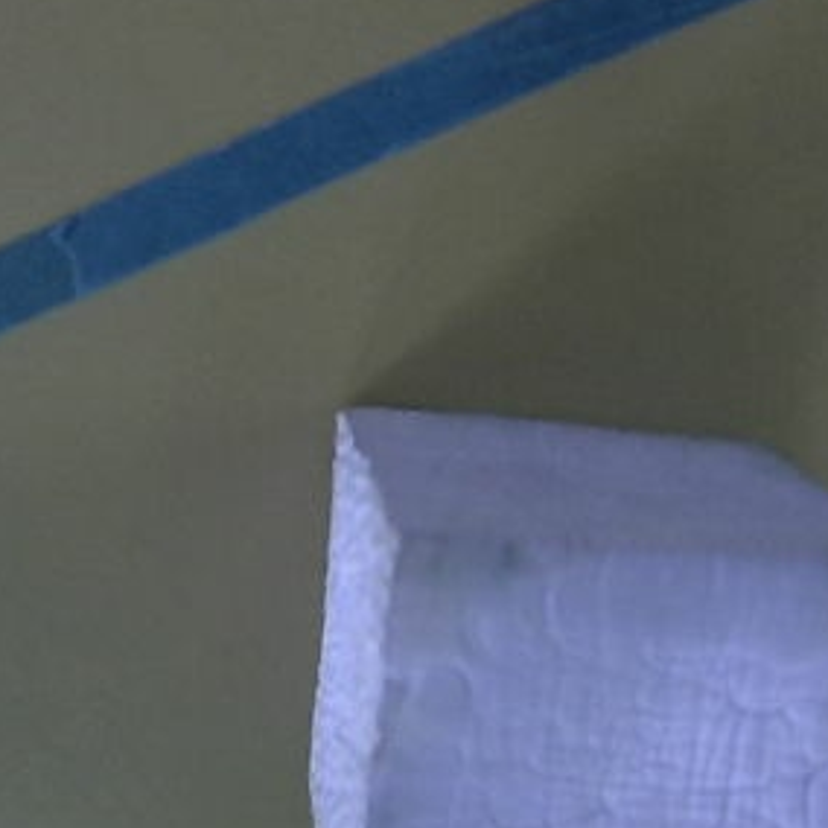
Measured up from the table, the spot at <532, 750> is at 6.0 centimeters.
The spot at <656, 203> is 0.0 centimeters above the table.
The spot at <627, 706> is 6.0 centimeters above the table.
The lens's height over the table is 18.5 centimeters.
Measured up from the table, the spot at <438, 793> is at 6.1 centimeters.
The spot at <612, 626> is 6.0 centimeters above the table.
